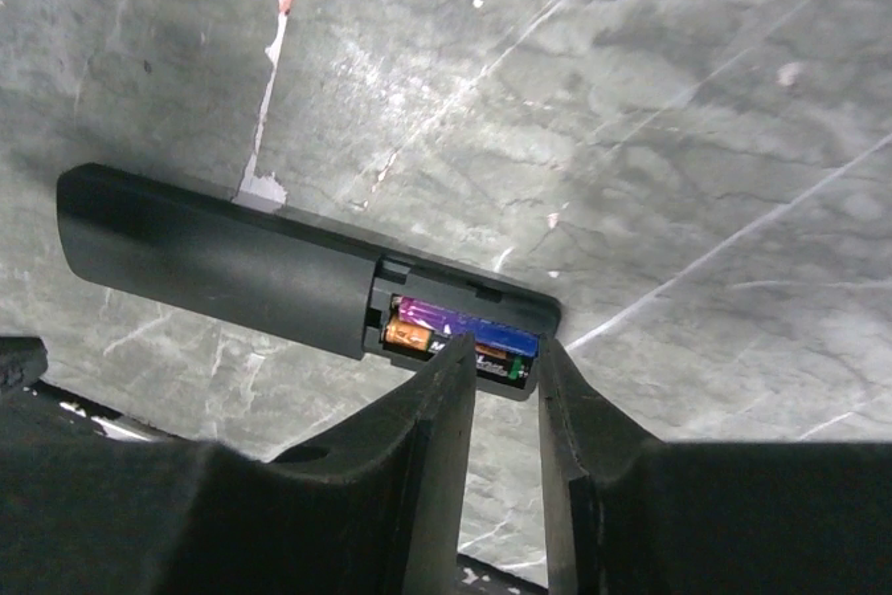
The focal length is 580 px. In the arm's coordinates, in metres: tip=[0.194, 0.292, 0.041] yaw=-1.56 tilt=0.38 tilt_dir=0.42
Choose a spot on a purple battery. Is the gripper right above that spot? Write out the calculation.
Purple battery: pixel (420, 313)
Where the gripper would land: (518, 303)
Offset right in the image ≈ -0.029 m
Offset up in the image ≈ -0.004 m
Image right, in the arm's axes = (cos(yaw), sin(yaw)) = (cos(-1.56), sin(-1.56)) = (0.011, -1.000)
Image up, in the arm's axes = (-sin(yaw), cos(yaw)) = (1.000, 0.011)
Move = offset right · image right + offset up · image up = -0.029 · (0.011, -1.000) + (-0.004) · (1.000, 0.011) = (-0.004, 0.029) m
New position = tip + move = (0.194, 0.292) + (-0.004, 0.029) = (0.190, 0.321) m
Distance to move = √((-0.004)² + 0.029²) = 0.029 m
Lined up (within 0.02 m)? 0.029 ≥ 0.02, so no
